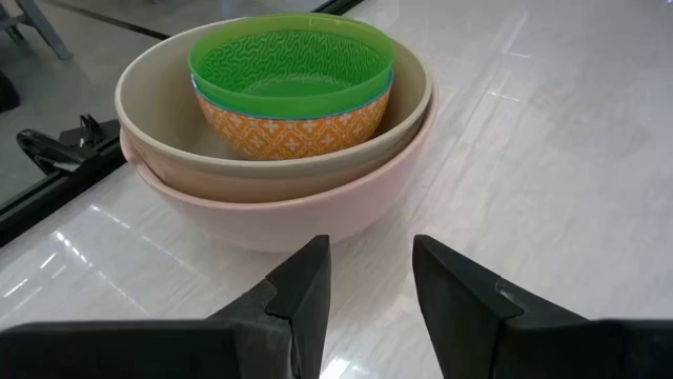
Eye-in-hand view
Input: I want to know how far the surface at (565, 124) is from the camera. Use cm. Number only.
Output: 30.9
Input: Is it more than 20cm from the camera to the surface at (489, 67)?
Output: yes
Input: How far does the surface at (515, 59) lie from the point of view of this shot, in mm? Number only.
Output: 386
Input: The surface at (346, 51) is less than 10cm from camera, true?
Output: no
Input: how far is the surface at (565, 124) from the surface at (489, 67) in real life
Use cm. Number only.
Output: 11.2
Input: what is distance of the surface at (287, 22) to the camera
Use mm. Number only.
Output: 230
